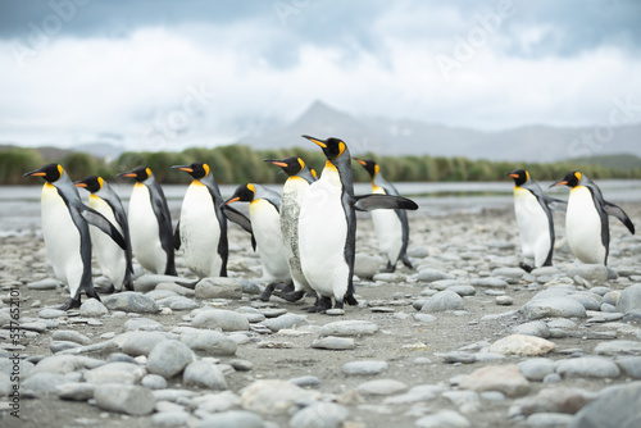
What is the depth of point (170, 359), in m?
3.020
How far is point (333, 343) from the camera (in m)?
3.707
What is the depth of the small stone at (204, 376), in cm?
292.0
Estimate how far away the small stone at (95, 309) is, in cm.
474.2
